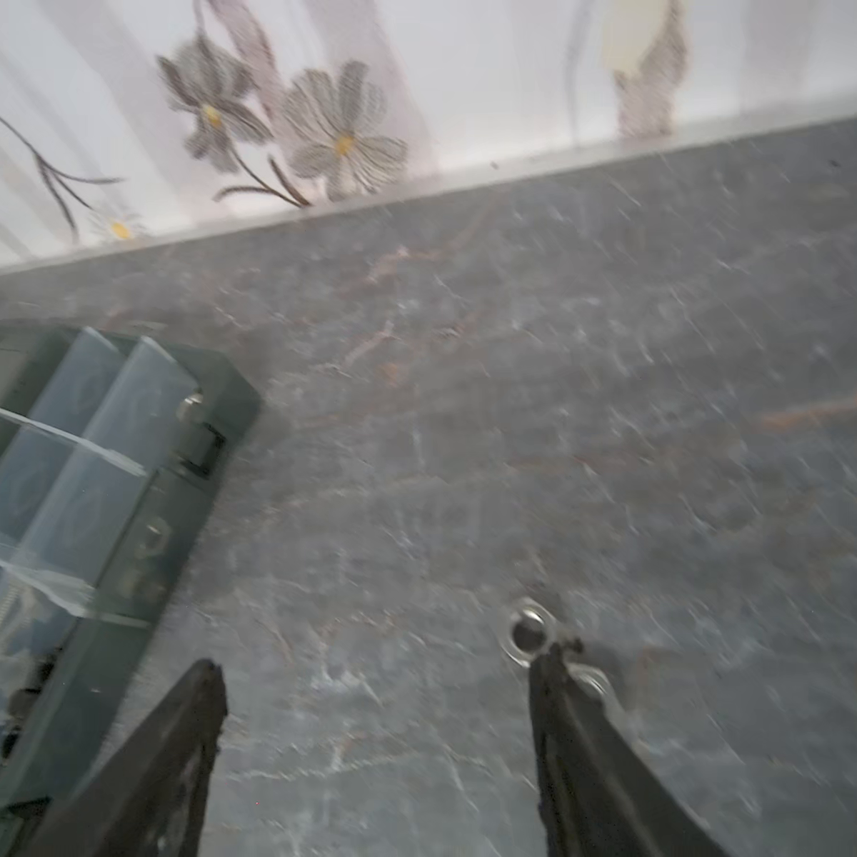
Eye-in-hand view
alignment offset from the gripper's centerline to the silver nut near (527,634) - 7.2 centimeters right, then 9.1 centimeters down
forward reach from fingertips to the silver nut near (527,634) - 9.1 centimeters
